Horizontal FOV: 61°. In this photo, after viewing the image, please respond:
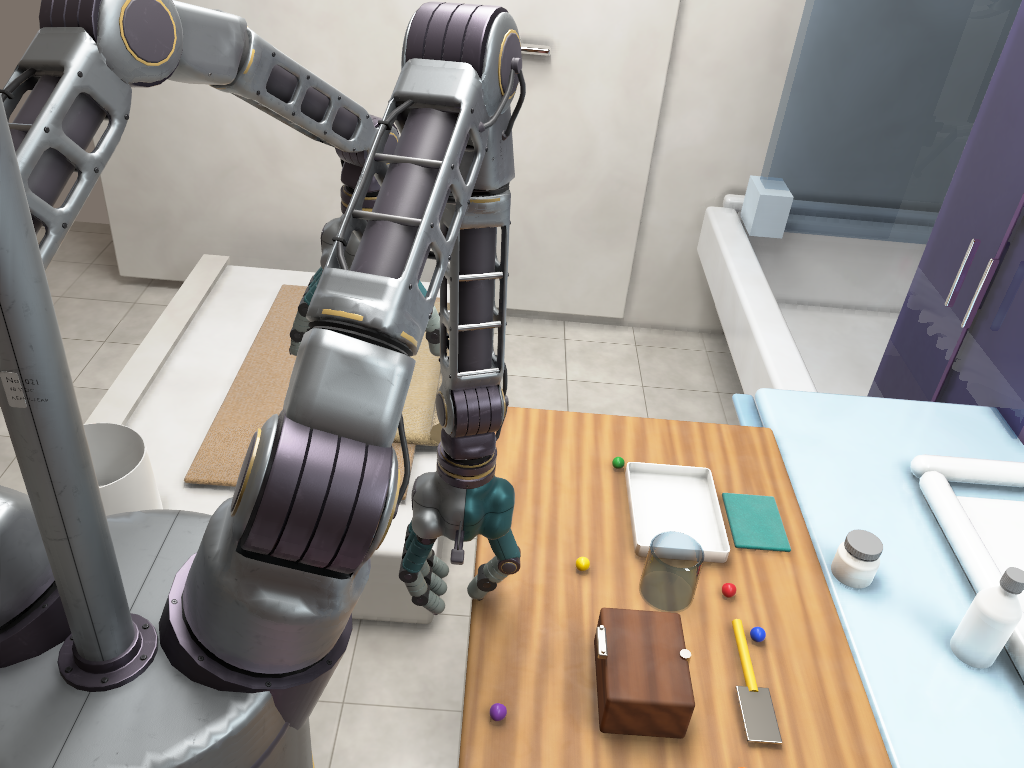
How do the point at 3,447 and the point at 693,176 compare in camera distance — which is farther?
the point at 693,176

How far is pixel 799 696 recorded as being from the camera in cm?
128.0

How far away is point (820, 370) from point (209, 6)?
2.51m

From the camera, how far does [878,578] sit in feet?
4.93

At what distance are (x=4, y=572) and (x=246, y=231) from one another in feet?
9.54

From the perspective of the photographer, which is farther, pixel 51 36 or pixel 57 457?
pixel 51 36

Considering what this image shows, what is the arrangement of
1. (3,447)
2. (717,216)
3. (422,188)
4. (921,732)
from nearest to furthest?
(422,188) → (921,732) → (3,447) → (717,216)

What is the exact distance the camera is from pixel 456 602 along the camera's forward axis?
2456mm

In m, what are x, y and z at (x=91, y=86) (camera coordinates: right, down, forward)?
(-0.414, -0.293, 0.856)

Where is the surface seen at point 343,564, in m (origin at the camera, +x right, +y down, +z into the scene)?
(-0.150, 0.160, 0.771)

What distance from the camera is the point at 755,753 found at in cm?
119.7

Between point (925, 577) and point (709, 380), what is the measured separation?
201.0 centimetres

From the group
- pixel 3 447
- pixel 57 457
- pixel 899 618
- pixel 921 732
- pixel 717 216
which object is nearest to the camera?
pixel 57 457

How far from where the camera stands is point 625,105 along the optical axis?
321.0cm

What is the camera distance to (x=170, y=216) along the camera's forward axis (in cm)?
351.3

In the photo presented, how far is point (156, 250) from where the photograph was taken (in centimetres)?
360.2

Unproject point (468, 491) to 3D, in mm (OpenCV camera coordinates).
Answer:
(-60, 149, 1205)

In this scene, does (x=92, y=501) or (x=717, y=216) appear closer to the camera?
(x=92, y=501)

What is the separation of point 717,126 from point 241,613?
2.94 metres

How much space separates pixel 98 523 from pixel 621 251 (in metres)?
3.00

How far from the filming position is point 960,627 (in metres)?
1.36

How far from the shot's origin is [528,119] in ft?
10.66

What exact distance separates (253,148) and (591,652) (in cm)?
265.9
